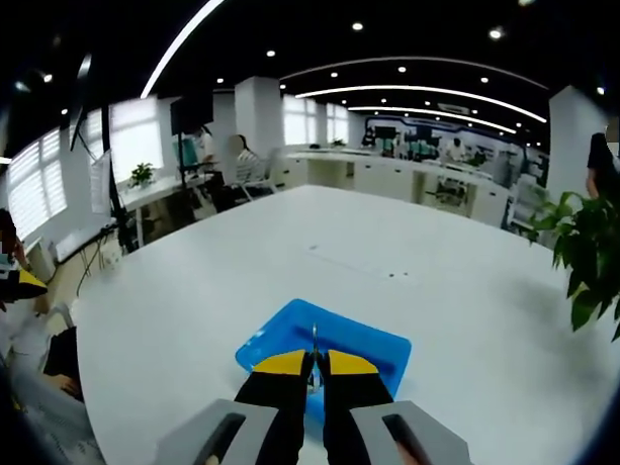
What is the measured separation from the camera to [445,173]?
2.16 m

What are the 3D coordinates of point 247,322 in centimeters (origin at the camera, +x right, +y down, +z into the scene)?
(-9.9, 14.0, 30.3)

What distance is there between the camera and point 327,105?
5290mm

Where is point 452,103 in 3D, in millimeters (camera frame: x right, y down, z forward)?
(3307, -3136, 3529)

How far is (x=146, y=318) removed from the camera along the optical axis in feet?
0.94

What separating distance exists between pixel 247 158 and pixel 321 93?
358.3 cm

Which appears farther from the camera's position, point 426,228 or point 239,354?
point 426,228

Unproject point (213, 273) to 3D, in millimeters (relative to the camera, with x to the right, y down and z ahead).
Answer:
(-210, 86, 427)

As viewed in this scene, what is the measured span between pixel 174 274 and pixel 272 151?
2.15m

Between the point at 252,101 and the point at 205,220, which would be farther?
the point at 252,101

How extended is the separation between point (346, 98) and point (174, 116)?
5.00 metres

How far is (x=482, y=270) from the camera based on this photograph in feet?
1.28

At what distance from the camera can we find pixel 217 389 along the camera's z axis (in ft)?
0.63

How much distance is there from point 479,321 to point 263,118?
4.16 m

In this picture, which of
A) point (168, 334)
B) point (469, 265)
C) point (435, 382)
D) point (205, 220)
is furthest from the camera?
point (205, 220)

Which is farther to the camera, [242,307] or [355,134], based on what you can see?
[355,134]

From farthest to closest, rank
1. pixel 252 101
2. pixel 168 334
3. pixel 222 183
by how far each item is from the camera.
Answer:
pixel 252 101, pixel 222 183, pixel 168 334

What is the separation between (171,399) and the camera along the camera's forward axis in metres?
0.16

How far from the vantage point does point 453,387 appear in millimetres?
171

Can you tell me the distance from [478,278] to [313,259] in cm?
39.2

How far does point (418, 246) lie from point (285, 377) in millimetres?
529

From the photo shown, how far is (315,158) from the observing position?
3060mm

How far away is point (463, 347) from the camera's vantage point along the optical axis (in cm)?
22.4
